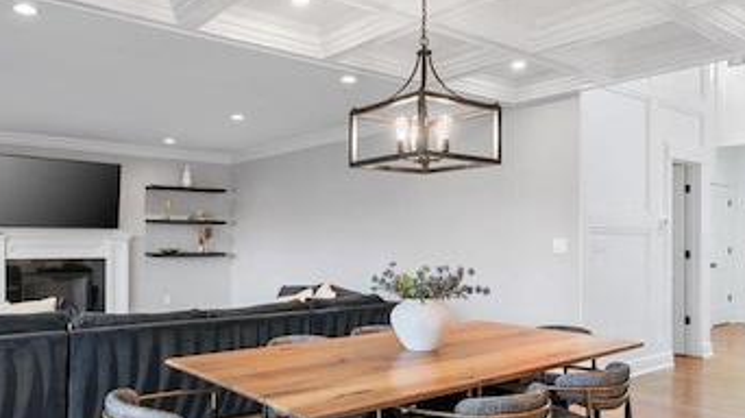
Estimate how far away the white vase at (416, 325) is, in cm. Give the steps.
Endpoints: (389, 320), (450, 320)
Actual size ≈ 28.4 cm
Size in the image = 450 - 389 = 61 px
Focal length ≈ 630 px
Depth = focal length × actual size / size in the image = 630 × 28.4 / 61 = 293.3 cm
